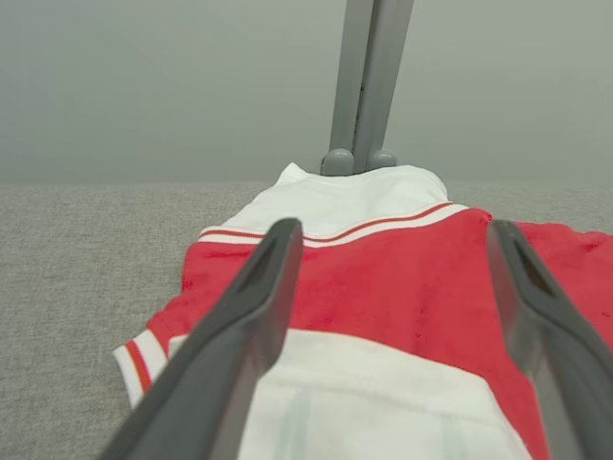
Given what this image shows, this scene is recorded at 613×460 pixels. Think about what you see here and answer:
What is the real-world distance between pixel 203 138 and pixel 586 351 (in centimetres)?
54.7

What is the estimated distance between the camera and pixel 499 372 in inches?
7.42

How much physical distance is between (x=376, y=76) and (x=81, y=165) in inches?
14.21

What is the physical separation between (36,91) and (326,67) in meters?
0.306

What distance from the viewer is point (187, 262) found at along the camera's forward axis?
22.7 cm

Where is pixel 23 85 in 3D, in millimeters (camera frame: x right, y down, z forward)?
(-285, -147, 504)

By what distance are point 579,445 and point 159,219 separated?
243 millimetres

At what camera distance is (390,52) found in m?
0.545

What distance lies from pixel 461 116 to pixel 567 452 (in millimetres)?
615

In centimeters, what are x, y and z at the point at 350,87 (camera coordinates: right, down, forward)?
(5.5, -17.8, 56.6)

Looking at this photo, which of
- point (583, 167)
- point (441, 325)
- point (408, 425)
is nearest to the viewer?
point (408, 425)

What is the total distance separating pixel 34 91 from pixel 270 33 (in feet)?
0.819

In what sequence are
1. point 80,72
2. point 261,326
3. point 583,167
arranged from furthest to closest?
point 583,167, point 80,72, point 261,326

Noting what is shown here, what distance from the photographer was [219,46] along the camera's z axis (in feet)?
1.672

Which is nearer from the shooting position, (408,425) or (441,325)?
(408,425)

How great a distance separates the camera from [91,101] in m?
0.525

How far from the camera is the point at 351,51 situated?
538 mm

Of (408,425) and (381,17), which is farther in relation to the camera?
(381,17)

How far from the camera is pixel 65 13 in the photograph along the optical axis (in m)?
0.469

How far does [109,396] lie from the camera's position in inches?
6.95

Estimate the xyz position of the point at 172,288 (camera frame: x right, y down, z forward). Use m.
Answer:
(-0.059, 0.026, 0.221)

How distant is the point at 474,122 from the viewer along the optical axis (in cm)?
62.8

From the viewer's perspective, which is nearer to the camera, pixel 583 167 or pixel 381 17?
pixel 381 17
